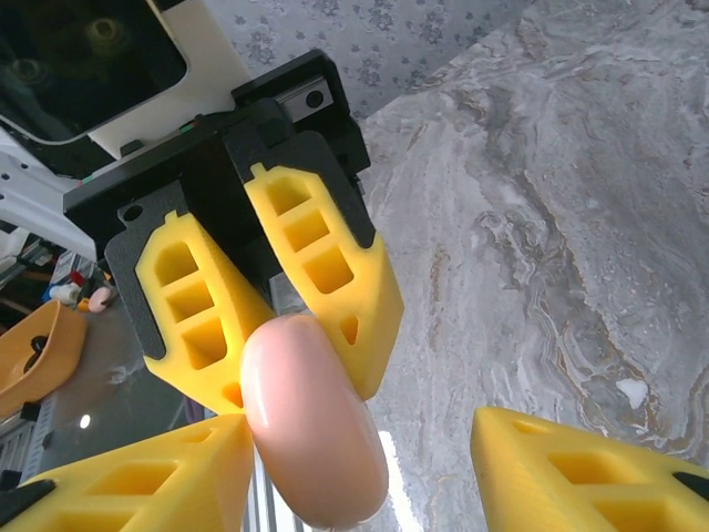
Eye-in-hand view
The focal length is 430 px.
Operator: Please estimate the fingertips' distance from the case at (316,427).
Robot: 15 mm
